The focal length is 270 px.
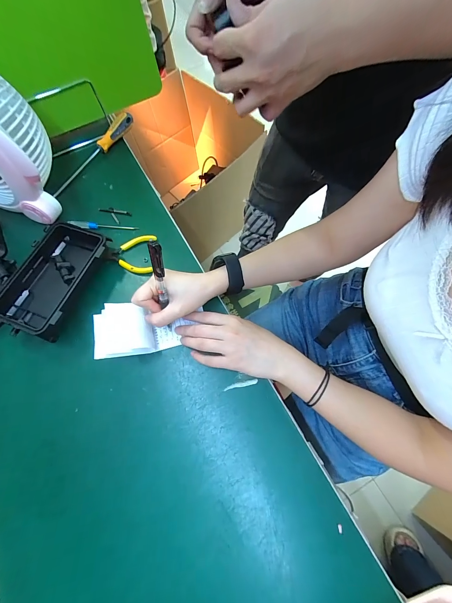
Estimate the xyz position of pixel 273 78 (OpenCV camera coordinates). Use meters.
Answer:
(0.045, -0.212, 0.252)

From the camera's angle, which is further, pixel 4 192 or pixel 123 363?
pixel 4 192

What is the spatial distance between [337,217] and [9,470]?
1.824ft

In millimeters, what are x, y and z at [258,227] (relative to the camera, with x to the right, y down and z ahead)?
(91, -209, 747)

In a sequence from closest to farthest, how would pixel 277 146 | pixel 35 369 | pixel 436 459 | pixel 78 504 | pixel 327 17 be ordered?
pixel 327 17 < pixel 436 459 < pixel 78 504 < pixel 35 369 < pixel 277 146

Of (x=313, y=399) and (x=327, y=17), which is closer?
(x=327, y=17)

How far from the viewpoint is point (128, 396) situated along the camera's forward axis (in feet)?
1.235

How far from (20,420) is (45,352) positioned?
9.4 centimetres

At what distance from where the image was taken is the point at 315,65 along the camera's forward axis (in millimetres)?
243

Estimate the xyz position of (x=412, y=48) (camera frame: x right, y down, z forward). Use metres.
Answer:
(0.163, -0.221, 0.233)

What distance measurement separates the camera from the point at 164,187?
1290mm

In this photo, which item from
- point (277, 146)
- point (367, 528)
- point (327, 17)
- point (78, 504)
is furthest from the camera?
point (367, 528)

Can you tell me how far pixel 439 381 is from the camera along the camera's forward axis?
250 mm

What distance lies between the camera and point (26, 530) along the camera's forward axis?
12.86 inches

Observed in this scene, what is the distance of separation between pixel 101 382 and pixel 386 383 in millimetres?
425

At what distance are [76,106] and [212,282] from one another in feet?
1.550

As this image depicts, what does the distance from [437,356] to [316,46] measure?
29.6cm

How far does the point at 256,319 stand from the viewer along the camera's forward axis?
1.855 feet

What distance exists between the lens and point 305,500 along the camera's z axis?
0.321 m

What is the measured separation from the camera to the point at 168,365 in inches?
15.21

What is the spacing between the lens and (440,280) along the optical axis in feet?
0.751

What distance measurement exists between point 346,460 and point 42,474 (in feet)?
1.546

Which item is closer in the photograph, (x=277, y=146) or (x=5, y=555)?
(x=5, y=555)
